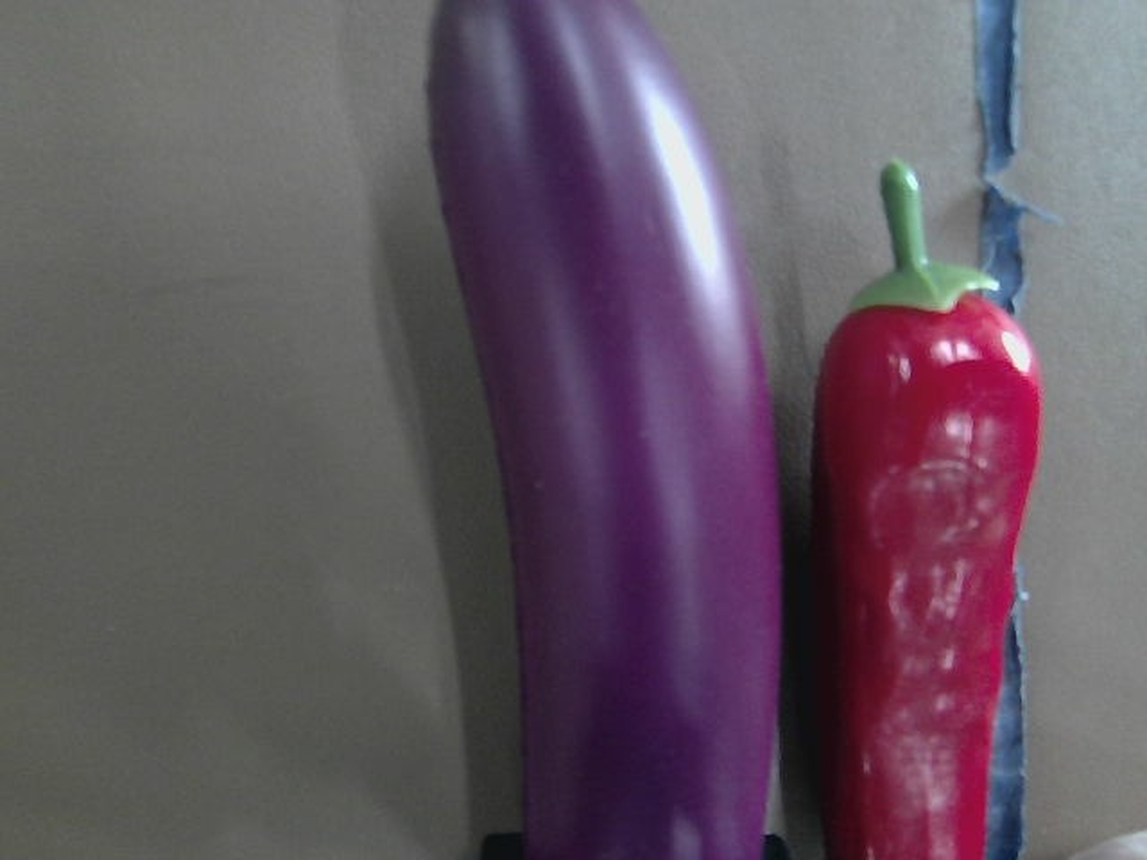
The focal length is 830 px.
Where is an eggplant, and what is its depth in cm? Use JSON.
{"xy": [603, 269], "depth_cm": 11.2}
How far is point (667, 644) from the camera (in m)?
0.12
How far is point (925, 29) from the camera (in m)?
0.15
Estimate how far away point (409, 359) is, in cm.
14.3
